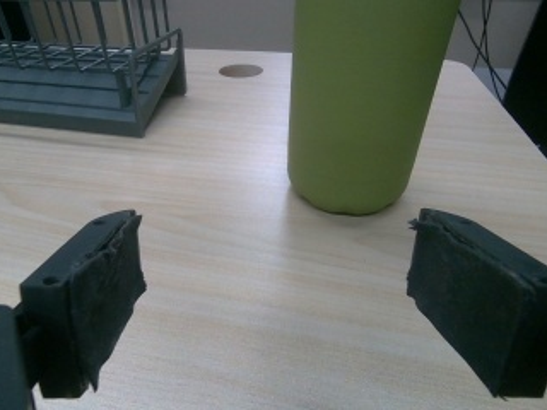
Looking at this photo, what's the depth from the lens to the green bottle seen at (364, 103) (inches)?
That's 6.7 inches.
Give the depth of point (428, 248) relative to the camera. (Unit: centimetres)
It's roughly 9.1 centimetres from the lens.
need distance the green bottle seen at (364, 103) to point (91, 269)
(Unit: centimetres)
I get 14.0 centimetres.
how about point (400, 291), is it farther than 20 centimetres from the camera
No
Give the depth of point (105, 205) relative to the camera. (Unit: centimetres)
Point (105, 205) sits about 21.1 centimetres away.
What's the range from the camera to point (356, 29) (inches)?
Its depth is about 6.0 inches.
